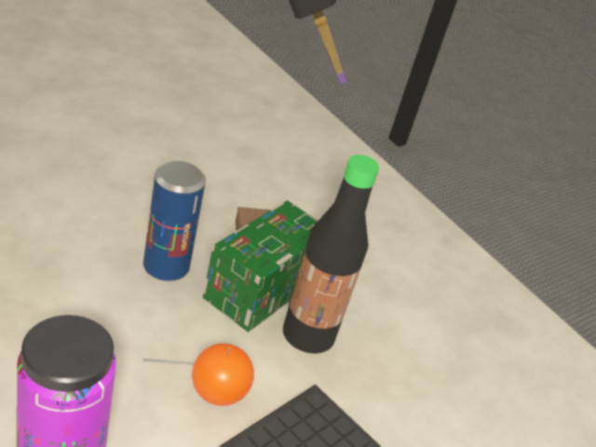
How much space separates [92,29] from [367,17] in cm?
210.7

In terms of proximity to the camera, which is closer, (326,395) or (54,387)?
(54,387)

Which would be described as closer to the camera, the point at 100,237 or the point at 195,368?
the point at 195,368

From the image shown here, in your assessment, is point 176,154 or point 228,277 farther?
point 176,154

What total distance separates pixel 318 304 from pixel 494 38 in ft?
9.15

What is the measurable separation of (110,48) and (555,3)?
3052 millimetres

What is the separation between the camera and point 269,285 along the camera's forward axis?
0.88 m

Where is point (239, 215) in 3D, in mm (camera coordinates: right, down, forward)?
(-70, -10, 1011)

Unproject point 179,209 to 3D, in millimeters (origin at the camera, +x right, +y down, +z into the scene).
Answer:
(-123, -14, 865)

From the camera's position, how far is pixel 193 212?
2.879ft

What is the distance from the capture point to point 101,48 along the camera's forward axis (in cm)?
129.5

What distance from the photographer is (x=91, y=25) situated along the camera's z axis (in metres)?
1.34

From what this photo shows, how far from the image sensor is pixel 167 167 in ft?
2.86

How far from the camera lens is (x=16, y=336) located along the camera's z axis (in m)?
0.83

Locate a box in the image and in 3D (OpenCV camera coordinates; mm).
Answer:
(258, 265), at (-41, 44, 866)

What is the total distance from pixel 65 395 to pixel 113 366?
46 millimetres

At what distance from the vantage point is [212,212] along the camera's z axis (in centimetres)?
104.5

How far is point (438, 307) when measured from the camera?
1.00 meters

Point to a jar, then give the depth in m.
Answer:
(64, 384), 0.624 m
